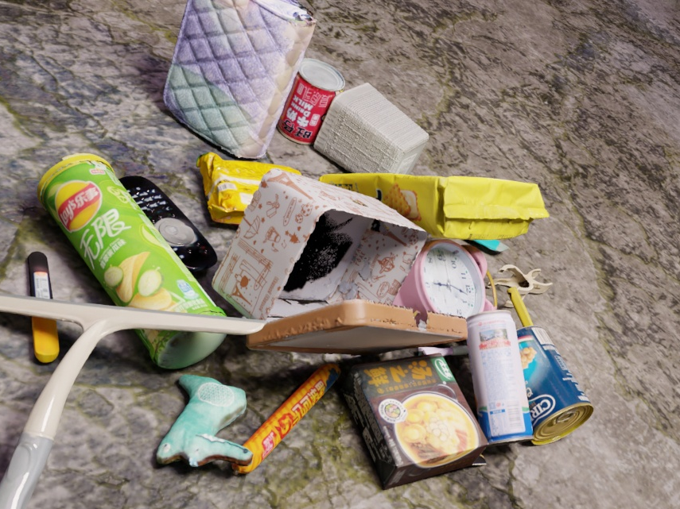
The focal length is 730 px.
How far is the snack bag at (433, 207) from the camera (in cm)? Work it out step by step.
Edges: (318, 179), (538, 187)
True size parallel to the image plane ≈ 25.3 cm
Apparent size = √((538 − 318)² + (187 − 179)²) = 220 px
Distance from the camera = focal length × true size / apparent size = 730 × 25.3 / 220 = 84.0 cm
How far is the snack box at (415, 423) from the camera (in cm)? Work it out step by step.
Edges: (389, 360), (438, 475)
True size parallel to the image plane ≈ 12.2 cm
Apparent size = √((438 − 389)² + (475 − 360)²) = 125 px
Distance from the camera = focal length × true size / apparent size = 730 × 12.2 / 125 = 71.2 cm
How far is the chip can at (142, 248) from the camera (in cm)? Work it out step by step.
Edges: (58, 161), (205, 358)
True size parallel to the image plane ≈ 22.2 cm
Apparent size = √((205 − 58)² + (358 − 161)²) = 246 px
Distance from the camera = focal length × true size / apparent size = 730 × 22.2 / 246 = 65.9 cm
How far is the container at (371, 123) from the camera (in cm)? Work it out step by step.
Edges: (329, 107), (414, 164)
True size parallel to the image plane ≈ 13.7 cm
Apparent size = √((414 − 329)² + (164 − 107)²) = 102 px
Distance from the camera = focal length × true size / apparent size = 730 × 13.7 / 102 = 98.0 cm
